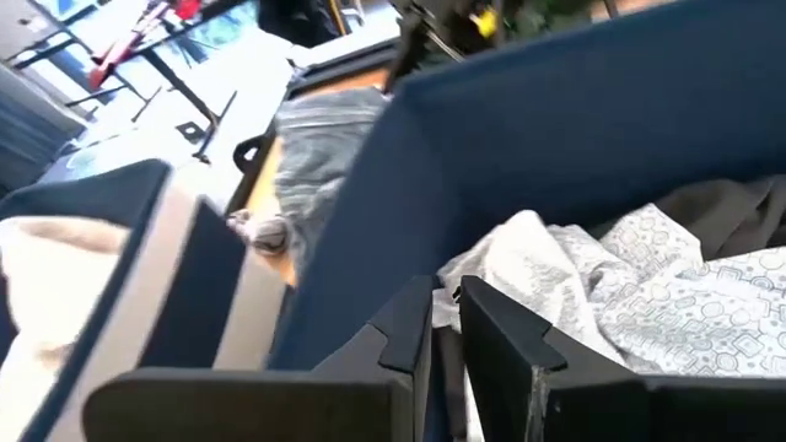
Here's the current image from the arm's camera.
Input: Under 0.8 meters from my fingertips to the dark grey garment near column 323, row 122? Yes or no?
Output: Yes
